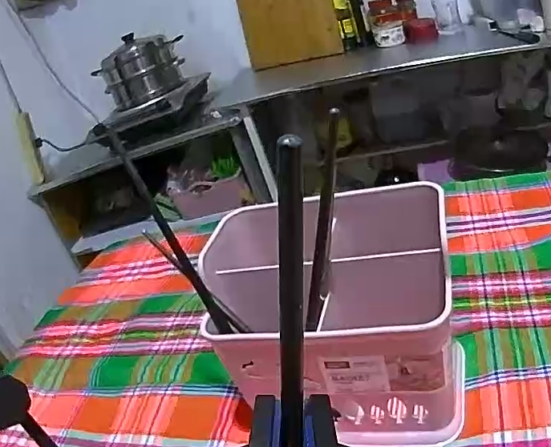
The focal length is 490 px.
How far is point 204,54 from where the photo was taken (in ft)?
5.460

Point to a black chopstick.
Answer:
[288, 311]

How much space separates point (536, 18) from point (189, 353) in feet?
4.159

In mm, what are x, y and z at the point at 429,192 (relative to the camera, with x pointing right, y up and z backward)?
(93, 20, -292)

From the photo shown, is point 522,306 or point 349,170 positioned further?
point 349,170

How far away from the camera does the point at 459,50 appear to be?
1.144 m

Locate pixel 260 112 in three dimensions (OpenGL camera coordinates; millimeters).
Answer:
(-43, 315, -1376)

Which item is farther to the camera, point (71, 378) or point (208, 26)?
point (208, 26)

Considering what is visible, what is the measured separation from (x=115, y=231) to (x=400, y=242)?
1.371 meters

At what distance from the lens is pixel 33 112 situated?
1.489 meters

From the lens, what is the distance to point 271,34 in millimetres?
1551

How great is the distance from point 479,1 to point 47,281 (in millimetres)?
1640

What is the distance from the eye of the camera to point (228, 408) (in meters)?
0.363

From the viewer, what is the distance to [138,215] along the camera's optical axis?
1.543 meters

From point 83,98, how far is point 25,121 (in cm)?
40.5

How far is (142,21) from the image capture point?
162.5 cm

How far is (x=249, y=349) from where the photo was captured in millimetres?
277

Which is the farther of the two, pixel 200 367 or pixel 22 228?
pixel 22 228
